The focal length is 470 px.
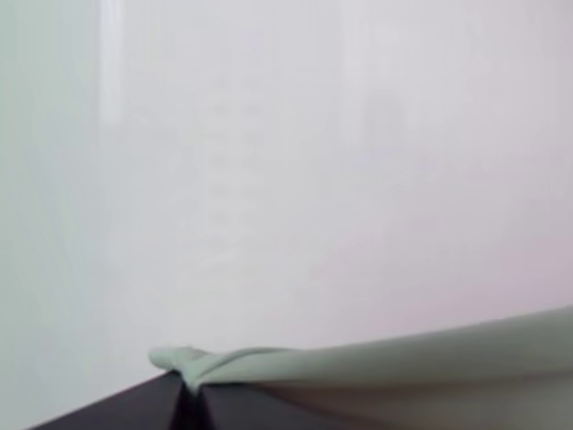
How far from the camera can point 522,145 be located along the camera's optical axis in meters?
0.510

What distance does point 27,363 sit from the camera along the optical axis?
0.406 metres

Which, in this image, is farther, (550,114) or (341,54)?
(550,114)

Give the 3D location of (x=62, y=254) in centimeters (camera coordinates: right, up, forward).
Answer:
(-20.9, -3.6, 40.4)

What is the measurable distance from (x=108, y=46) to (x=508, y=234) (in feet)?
1.580

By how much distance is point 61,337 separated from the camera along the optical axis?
1.351 feet

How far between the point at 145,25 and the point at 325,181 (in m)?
0.226

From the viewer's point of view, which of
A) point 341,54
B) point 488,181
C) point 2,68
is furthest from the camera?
point 488,181

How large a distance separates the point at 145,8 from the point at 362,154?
25.1 centimetres

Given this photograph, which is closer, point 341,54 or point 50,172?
point 50,172

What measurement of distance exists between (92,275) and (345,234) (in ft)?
0.823

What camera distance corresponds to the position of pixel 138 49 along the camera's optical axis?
0.397 m

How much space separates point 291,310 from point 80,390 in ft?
0.762

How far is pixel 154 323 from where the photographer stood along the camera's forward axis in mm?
431

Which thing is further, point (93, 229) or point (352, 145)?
point (352, 145)

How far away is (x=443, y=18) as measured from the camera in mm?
466

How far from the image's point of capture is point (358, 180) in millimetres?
464

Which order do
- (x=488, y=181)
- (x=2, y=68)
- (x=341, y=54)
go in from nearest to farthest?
(x=2, y=68)
(x=341, y=54)
(x=488, y=181)

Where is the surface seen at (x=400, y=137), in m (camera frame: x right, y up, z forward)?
(0.119, 0.080, 0.468)

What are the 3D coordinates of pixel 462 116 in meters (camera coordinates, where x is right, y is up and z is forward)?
(0.197, 0.109, 0.484)

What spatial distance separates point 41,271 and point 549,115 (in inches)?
24.06

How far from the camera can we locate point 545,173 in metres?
0.524

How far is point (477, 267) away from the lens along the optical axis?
515 millimetres
